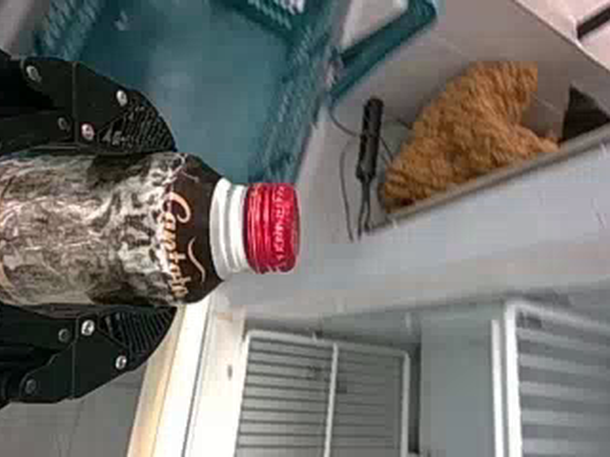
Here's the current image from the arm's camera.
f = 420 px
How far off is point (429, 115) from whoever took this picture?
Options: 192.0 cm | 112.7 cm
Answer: 112.7 cm
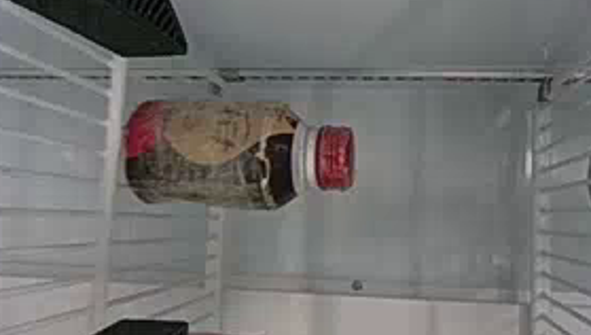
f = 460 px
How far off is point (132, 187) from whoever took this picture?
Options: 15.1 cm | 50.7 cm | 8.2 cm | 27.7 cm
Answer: 27.7 cm
